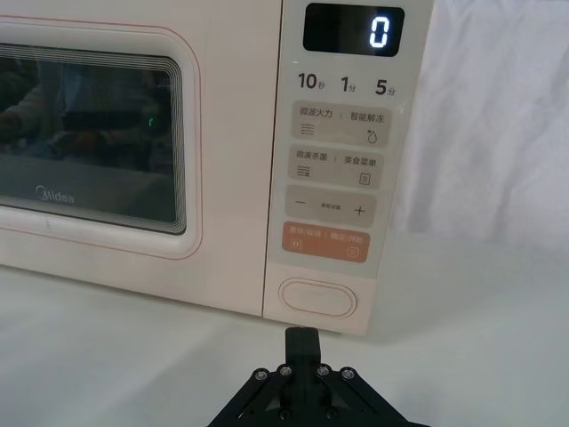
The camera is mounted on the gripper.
Report the depth value at the orange button. Roughly is fine. -> 24 cm
The orange button located at (326, 243) from the display located at (353, 30), distance? Roughly is fine. -> 13 cm
What is the length of the orange button at its widest or tallest, whichever is longer? Roughly is fine. -> 6 cm
